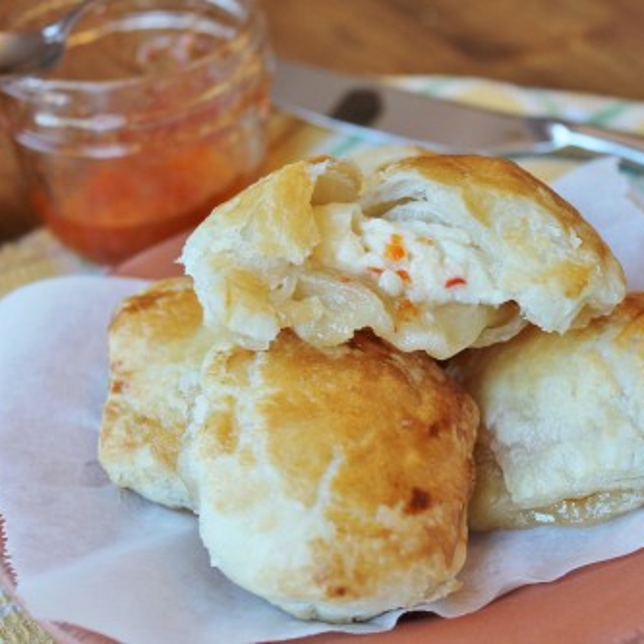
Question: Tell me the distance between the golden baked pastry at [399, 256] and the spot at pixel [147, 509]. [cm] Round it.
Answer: 7 cm

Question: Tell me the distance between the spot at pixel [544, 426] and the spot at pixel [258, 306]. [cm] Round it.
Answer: 6 cm

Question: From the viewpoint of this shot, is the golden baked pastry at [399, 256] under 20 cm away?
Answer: nope

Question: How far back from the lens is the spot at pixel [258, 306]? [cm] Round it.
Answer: 32 cm

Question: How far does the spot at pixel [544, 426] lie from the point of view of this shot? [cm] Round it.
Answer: 33 cm

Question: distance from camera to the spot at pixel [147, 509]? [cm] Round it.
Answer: 34 cm

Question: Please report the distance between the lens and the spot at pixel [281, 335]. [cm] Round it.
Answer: 33 cm

